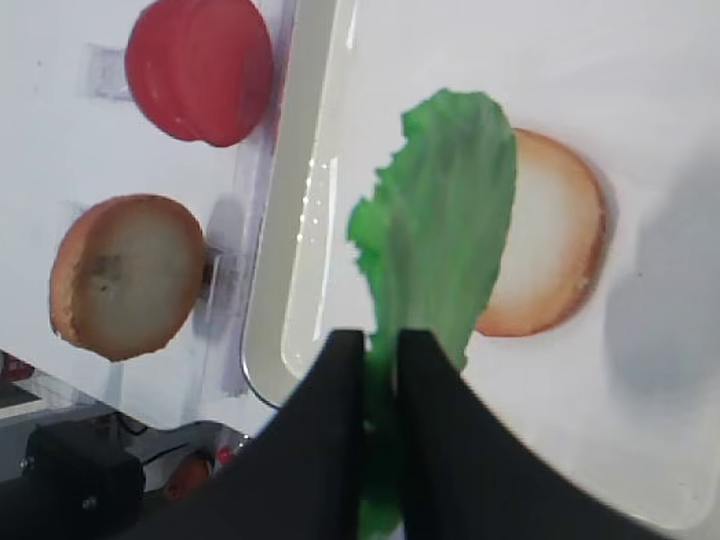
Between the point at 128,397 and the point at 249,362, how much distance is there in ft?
0.449

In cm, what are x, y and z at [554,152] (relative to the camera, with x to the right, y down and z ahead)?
(8.8, -5.4, 30.1)

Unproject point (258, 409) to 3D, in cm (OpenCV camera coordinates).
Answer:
(-6.1, 8.3, 41.0)

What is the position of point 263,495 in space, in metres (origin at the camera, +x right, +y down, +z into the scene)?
(-0.010, 0.023, 0.070)

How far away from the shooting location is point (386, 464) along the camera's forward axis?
0.114m

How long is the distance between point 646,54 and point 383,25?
14.0cm

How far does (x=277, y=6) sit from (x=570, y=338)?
0.253 meters

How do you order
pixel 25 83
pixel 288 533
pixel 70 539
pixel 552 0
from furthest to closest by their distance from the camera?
pixel 25 83, pixel 70 539, pixel 552 0, pixel 288 533

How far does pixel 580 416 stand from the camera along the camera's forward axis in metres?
0.313

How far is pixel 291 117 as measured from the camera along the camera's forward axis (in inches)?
14.67

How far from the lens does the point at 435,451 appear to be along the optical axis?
80 mm

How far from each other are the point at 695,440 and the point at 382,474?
0.227m

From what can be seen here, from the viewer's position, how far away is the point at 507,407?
1.087 feet

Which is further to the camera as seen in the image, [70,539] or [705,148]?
[70,539]

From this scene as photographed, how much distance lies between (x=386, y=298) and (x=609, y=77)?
238 millimetres

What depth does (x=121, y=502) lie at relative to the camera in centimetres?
47.0

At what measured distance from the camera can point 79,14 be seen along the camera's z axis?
1.596 ft

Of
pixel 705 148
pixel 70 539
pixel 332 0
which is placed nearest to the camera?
pixel 705 148

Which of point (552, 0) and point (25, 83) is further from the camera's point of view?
point (25, 83)

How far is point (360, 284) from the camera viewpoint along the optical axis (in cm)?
37.5

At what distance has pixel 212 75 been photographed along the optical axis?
345 mm

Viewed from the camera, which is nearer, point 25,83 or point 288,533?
point 288,533

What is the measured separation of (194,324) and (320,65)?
7.11 inches
